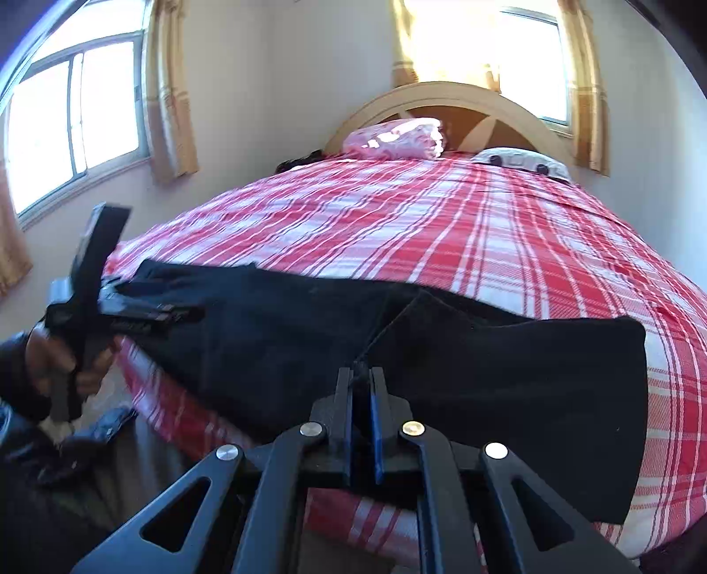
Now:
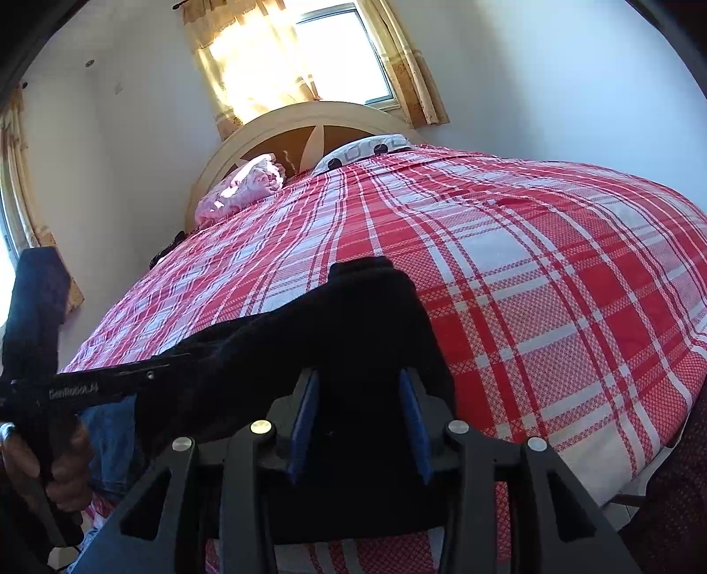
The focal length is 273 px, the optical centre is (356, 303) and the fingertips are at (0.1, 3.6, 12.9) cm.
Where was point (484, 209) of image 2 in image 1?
[649, 309]
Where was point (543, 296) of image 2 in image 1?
[664, 404]
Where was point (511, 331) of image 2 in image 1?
[648, 418]
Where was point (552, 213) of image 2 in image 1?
[686, 343]
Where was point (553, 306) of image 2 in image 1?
[665, 414]
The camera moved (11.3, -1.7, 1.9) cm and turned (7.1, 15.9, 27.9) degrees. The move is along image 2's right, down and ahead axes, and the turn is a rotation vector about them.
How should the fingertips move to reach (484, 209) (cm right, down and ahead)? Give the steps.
Match in image 1: (649, 309)
Lens distortion: too large to triangulate
Depth ≈ 22.7 cm
Right of the camera ≈ 12.1 cm
Down from the camera ≈ -8.9 cm
From the fingertips = (right, down, depth) − fingertips = (12.1, -8.9, 22.7) − (0.1, 3.6, 12.9) = (12.0, -12.5, 9.8) cm
Between the fingers? no
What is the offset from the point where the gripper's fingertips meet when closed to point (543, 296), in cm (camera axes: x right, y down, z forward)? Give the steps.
Match in image 1: (664, 404)
Lens distortion: too large to triangulate
Depth ≈ 13.6 cm
Right of the camera ≈ 11.2 cm
Down from the camera ≈ -0.4 cm
From the fingertips = (right, down, depth) − fingertips = (11.2, -0.4, 13.6) − (0.1, 3.6, 12.9) = (11.1, -4.0, 0.7) cm
Between the fingers? no
